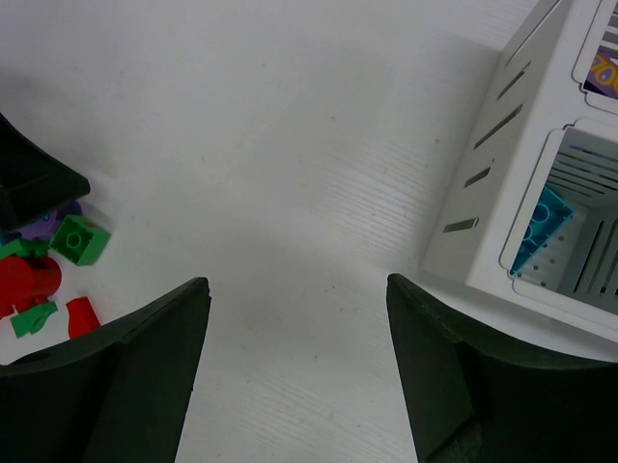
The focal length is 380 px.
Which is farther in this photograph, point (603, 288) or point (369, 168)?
point (369, 168)

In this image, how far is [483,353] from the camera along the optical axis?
72mm

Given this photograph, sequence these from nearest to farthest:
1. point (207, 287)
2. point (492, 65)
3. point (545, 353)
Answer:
point (545, 353), point (207, 287), point (492, 65)

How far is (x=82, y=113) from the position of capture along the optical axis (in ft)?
1.11

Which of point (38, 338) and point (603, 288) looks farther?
point (38, 338)

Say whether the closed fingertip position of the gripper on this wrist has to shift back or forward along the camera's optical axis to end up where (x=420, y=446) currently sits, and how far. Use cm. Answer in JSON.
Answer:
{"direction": "back", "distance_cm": 4.4}

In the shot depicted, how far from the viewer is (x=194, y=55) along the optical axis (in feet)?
1.08

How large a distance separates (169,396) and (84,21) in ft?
1.23

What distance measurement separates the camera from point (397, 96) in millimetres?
310

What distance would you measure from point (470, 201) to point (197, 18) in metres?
0.28

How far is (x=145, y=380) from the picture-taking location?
92 millimetres

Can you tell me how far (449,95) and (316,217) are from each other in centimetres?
14.6

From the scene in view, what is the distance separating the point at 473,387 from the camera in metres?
0.07

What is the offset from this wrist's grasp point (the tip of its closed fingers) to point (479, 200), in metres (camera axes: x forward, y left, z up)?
(0.056, -0.096, 0.038)

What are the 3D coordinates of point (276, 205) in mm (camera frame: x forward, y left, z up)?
(317, 29, 23)

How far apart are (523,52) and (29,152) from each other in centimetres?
32.2

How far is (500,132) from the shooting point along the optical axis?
8.33 inches

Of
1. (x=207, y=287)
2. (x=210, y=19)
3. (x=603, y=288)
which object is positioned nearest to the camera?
(x=207, y=287)

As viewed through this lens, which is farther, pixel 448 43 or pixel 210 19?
pixel 210 19

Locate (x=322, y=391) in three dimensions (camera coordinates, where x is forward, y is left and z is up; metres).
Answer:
(0.308, -0.009, -0.127)

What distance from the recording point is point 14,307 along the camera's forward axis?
320 mm

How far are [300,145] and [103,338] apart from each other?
9.95 inches

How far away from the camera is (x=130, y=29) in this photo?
0.34 metres

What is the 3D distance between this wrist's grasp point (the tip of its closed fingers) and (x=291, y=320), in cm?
17.2

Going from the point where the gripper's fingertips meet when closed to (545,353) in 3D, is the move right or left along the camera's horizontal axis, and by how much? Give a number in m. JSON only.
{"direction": "right", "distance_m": 0.050}

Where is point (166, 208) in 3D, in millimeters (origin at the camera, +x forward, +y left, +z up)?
(328, 124, 22)

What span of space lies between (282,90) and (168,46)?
0.11m
